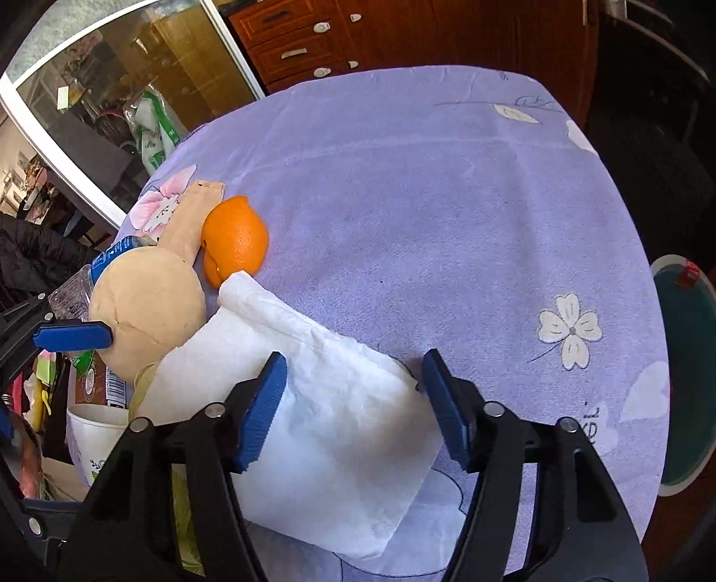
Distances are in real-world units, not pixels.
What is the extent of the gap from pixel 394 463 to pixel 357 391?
3.7 centimetres

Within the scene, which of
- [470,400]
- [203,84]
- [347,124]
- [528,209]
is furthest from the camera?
[203,84]

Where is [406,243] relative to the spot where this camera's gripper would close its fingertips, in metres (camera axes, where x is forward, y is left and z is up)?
(0.029, -0.029, 0.063)

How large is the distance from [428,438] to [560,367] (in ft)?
0.239

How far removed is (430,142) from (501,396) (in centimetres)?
19.0

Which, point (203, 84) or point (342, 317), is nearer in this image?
point (342, 317)

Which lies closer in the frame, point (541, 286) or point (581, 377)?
point (581, 377)

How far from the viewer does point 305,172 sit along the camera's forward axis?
0.218 meters

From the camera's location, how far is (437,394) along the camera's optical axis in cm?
9.4

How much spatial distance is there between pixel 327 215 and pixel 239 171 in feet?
0.467

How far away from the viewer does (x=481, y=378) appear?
0.113 meters

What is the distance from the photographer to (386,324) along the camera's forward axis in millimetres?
139

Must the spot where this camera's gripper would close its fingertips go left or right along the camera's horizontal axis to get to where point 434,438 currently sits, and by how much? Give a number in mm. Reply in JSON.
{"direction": "right", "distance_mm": 33}

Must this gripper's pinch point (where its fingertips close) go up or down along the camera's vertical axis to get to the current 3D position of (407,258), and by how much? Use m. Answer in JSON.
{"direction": "up", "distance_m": 0.053}

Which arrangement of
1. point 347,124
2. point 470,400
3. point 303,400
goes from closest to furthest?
1. point 470,400
2. point 303,400
3. point 347,124

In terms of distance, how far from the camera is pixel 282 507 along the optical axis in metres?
0.090

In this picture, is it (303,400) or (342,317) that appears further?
(342,317)

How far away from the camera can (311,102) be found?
0.951 ft

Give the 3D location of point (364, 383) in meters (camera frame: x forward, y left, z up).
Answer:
(0.112, -0.004, -0.040)

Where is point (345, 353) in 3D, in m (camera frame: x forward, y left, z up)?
(0.116, 0.004, -0.028)

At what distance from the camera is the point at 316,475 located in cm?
10.1

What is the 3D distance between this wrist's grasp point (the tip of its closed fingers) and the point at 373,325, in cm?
2.3

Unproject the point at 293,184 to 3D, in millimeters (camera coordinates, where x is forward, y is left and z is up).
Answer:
(214, 51, 87)

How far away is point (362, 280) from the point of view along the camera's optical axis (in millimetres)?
155

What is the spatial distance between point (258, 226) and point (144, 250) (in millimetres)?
85

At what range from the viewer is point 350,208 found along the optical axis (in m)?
0.183

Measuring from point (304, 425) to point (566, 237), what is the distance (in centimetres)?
17.7
